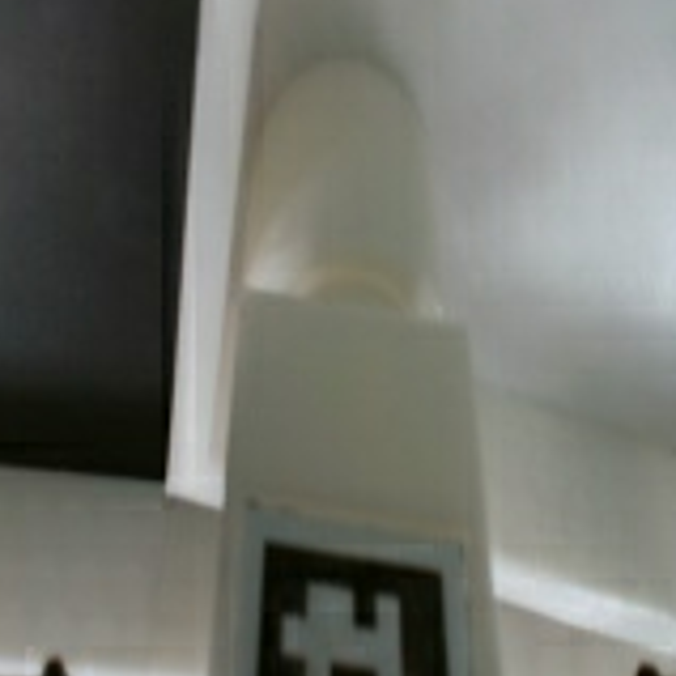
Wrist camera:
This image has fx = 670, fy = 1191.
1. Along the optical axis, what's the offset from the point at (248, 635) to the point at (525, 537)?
59 mm, approximately.
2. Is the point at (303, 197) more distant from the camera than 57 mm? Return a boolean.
true
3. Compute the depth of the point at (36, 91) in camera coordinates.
Somewhere near 120 mm.
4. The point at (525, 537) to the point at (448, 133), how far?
approx 44 mm
